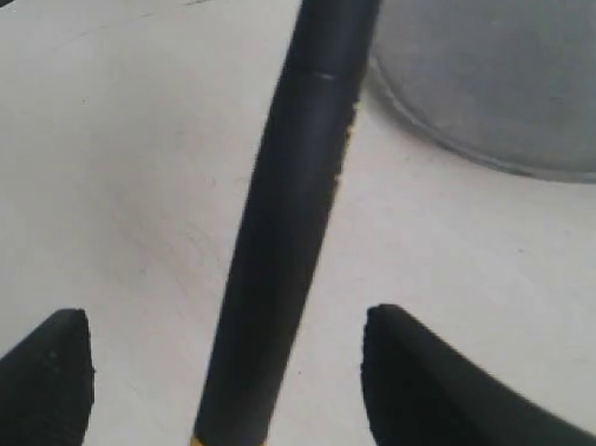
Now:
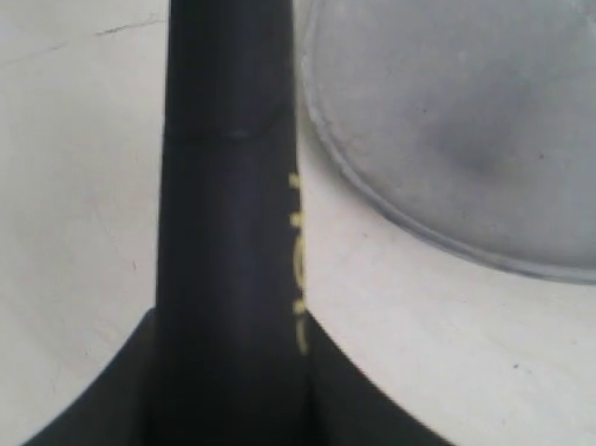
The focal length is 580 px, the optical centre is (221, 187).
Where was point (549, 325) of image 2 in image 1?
[548, 217]
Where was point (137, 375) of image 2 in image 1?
on the gripper
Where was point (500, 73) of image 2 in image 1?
[526, 35]
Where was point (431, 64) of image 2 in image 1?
[471, 27]
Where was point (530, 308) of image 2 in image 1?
[535, 206]
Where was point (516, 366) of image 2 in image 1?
[520, 247]
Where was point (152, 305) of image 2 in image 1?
[229, 212]
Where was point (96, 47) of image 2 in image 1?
[185, 14]
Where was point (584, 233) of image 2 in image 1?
[580, 149]
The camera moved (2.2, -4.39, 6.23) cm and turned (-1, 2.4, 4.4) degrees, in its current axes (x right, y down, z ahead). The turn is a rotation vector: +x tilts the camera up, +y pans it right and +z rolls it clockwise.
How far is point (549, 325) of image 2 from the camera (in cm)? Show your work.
Match in image 1: (548, 217)
Lens distortion: small
Without the rotation = (548, 217) rotated by (1, -2.4, -4.4) degrees = (518, 183)
Shift in y = 183 - 325 = -142 px
Pixels from centre = 183 - 187 = -4 px
Depth = (focal length · move down - pixels from centre · move ahead) / shift = (580 · (-4.39) - (-4) · 6.23) / (-142) = (-2546.2 - (-24.92)) / (-142) = -2521.28 / (-142) = 17.8 cm
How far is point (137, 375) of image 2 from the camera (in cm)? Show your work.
Match in image 1: it moves with the camera, so can't triangulate
Estimated depth ≈ 8.8 cm
